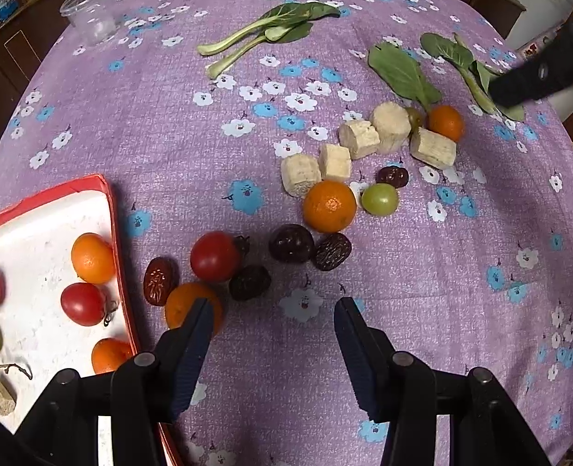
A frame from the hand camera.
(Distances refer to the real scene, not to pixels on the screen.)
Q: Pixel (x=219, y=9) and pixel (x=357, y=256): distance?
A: 36.9 centimetres
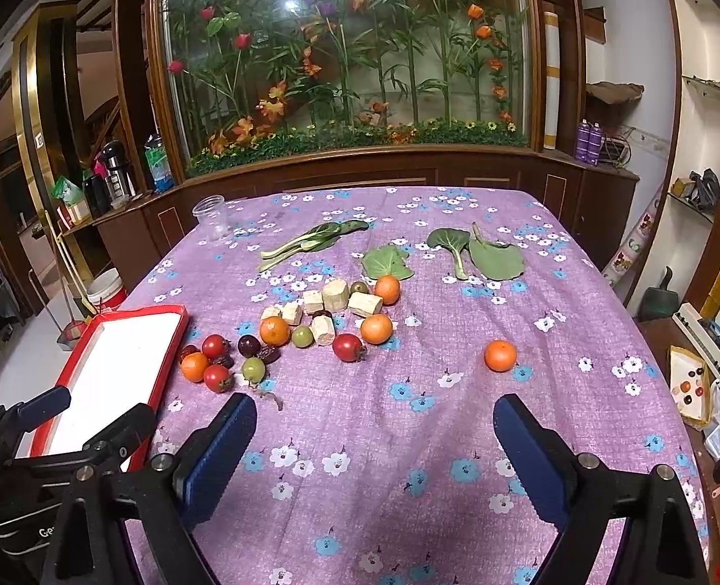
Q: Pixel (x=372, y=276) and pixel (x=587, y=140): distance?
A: 142.5 centimetres
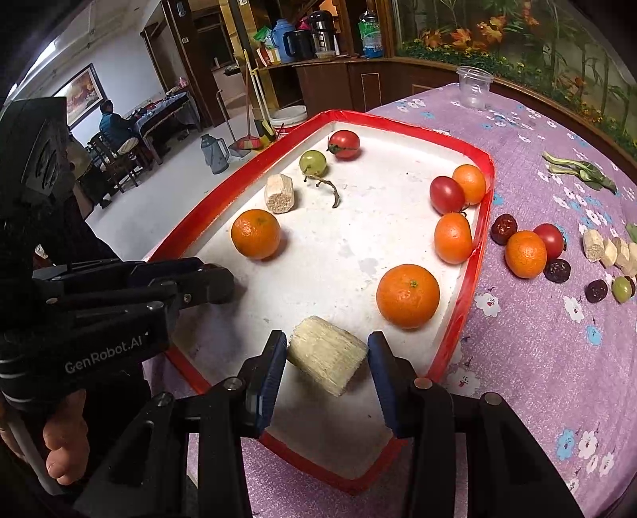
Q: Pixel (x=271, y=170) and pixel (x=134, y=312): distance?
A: 20.4 centimetres
